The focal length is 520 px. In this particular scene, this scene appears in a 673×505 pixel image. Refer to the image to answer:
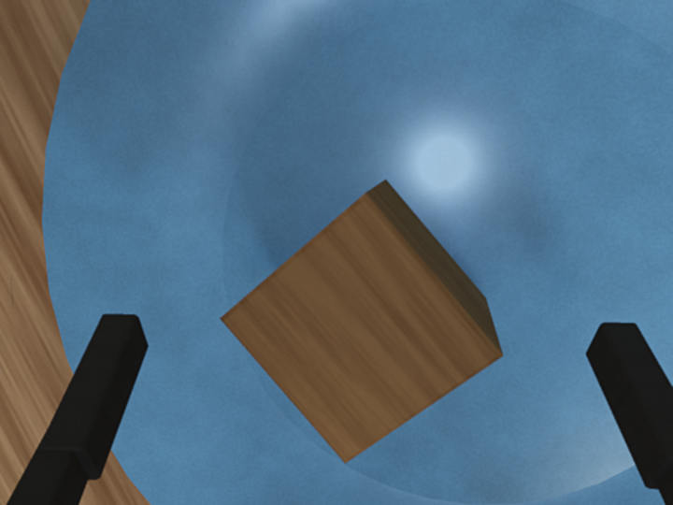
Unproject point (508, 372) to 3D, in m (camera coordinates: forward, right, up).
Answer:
(0.156, 0.052, -0.036)

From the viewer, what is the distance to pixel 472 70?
0.14 meters

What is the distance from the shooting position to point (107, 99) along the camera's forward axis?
0.15 meters

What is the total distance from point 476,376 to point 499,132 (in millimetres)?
72

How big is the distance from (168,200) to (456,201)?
0.285ft

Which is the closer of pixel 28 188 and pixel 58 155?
pixel 58 155

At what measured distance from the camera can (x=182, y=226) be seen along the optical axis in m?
0.16

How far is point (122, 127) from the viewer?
6.09 inches

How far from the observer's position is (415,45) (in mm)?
142

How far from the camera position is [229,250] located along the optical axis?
0.17 metres

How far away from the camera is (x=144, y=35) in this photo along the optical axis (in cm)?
14.7

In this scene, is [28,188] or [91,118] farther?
[28,188]

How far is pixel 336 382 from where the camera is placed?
117 mm

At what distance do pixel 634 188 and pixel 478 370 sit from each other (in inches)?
2.79

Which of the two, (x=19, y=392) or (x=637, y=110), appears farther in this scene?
(x=19, y=392)

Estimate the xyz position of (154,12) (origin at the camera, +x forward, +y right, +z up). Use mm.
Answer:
(145, -51, 67)

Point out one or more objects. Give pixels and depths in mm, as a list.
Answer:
- plate (291, 140): 154 mm
- block (367, 324): 113 mm
